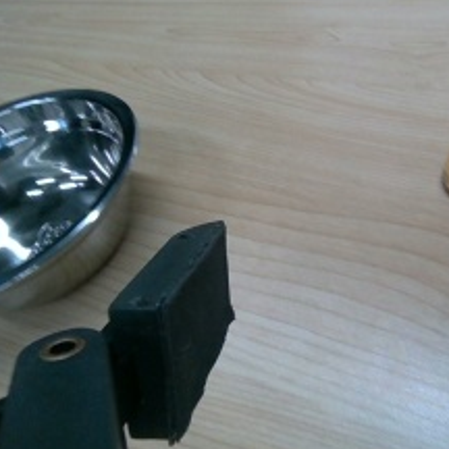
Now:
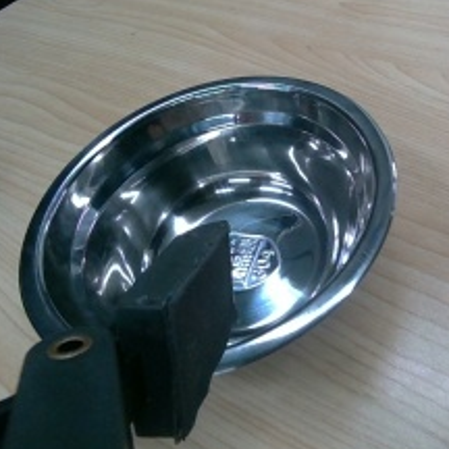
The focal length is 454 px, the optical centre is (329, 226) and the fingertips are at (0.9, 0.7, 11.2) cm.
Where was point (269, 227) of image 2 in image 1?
[72, 216]
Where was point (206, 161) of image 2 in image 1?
[16, 169]
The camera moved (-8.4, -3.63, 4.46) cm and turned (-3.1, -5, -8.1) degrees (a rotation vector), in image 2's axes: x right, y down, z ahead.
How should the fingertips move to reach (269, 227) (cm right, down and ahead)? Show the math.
Same point in image 1: (72, 216)
Lens distortion: small
With the camera's turn undone = (72, 216) rotated by (3.1, 5, 8.1) degrees = (126, 160)
Disparity in x = 126 − 269 = -143 px
Pixels from centre = 126 − 329 = -203 px
Depth = (focal length × move right − pixels from centre × move ahead) / disparity = (454 × (-8.4) − (-203) × 4.46) / (-143) = (-3813.6 − (-905.38)) / (-143) = -2908.22 / (-143) = 20.3 cm
Right of the camera = (x − centre x) × depth / focal length = (269 − 329) × 20.3 / 454 = -2.7 cm
Down from the camera = (y − centre y) × depth / focal length = (227 − 226) × 20.3 / 454 = 0.0 cm
Offset = (right, down, depth) − fingertips = (-2.7, 0.0, 20.3) − (0.9, 0.7, 11.2) = (-3.6, -0.7, 9.1) cm
Between the fingers? no
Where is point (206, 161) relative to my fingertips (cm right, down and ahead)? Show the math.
Same point in image 1: (16, 169)
Lens distortion: small
With the camera's turn undone = (16, 169) rotated by (3.1, 5, 8.1) degrees = (80, 108)
Disparity in x = 80 − 206 = -126 px
Pixels from centre = 80 − 329 = -249 px
Depth = (focal length × move right − pixels from centre × move ahead) / disparity = (454 × (-8.4) − (-249) × 4.46) / (-126) = (-3813.6 − (-1110.54)) / (-126) = -2703.06 / (-126) = 21.5 cm
Right of the camera = (x − centre x) × depth / focal length = (206 − 329) × 21.5 / 454 = -5.8 cm
Down from the camera = (y − centre y) × depth / focal length = (161 − 226) × 21.5 / 454 = -3.1 cm
Offset = (right, down, depth) − fingertips = (-5.8, -3.1, 21.5) − (0.9, 0.7, 11.2) = (-6.7, -3.8, 10.3) cm
Between the fingers? no
